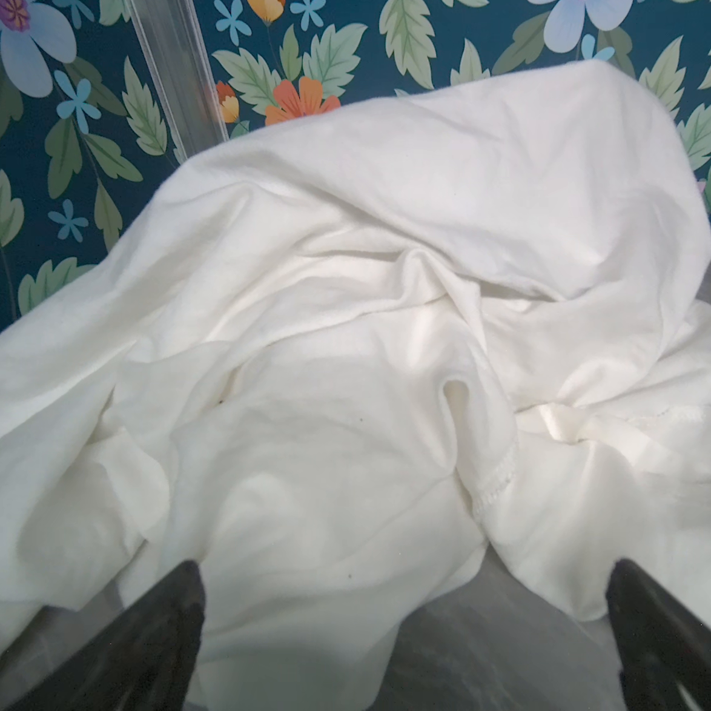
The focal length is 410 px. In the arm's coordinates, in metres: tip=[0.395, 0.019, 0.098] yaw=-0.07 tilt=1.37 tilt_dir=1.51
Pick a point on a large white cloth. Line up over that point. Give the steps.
Large white cloth: at (390, 356)
Where the gripper would land: (412, 701)
Gap right in the picture ~ -0.005 m
Gap up in the picture ~ 0.078 m
Picture right, in the arm's axes = (cos(yaw), sin(yaw)) = (cos(-0.07), sin(-0.07)) = (0.998, -0.070)
Picture up, in the arm's axes = (-sin(yaw), cos(yaw)) = (0.070, 0.998)
Move = gap right * picture right + gap up * picture up = -0.005 * (0.998, -0.070) + 0.078 * (0.070, 0.998) = (0.000, 0.078) m
Target = tip + move = (0.395, 0.019) + (0.000, 0.078) = (0.395, 0.097) m
Distance to move = sqrt(0.000**2 + 0.078**2) = 0.078 m
Lined up before moving (within 0.02 m)? 0.078 >= 0.02, so no
